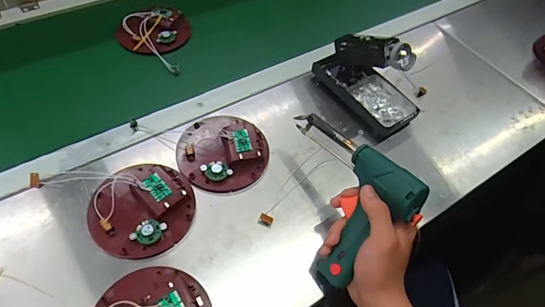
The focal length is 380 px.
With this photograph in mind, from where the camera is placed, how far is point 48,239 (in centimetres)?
43.6

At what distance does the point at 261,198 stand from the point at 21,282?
27.8cm

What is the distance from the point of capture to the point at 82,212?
1.479ft

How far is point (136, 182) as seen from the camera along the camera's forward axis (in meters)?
0.46

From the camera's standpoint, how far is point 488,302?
1.05 metres

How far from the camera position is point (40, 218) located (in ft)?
1.48

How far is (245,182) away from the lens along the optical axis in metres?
0.49

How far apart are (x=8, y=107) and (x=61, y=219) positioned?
2.506 feet

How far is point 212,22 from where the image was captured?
1.16m

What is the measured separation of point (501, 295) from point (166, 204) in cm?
98.5

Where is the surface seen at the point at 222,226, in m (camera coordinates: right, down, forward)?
(-0.060, 0.088, 0.464)

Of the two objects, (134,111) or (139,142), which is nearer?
(139,142)

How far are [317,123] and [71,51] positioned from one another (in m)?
0.89

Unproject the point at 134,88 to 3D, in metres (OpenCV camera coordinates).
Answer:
(-0.420, -0.199, 1.165)

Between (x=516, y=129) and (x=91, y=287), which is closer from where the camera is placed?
(x=91, y=287)

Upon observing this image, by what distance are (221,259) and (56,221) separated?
7.83 inches

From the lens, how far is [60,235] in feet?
1.44

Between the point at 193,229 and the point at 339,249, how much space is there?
172 millimetres

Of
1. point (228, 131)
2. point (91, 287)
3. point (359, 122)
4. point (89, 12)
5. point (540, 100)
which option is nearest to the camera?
point (91, 287)

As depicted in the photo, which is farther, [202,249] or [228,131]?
[228,131]

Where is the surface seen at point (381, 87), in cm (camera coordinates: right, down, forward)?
(17.9, -10.8, 62.7)

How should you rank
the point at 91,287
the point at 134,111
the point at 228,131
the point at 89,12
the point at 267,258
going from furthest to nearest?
1. the point at 134,111
2. the point at 89,12
3. the point at 228,131
4. the point at 267,258
5. the point at 91,287

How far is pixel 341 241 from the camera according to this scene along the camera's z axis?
1.374ft
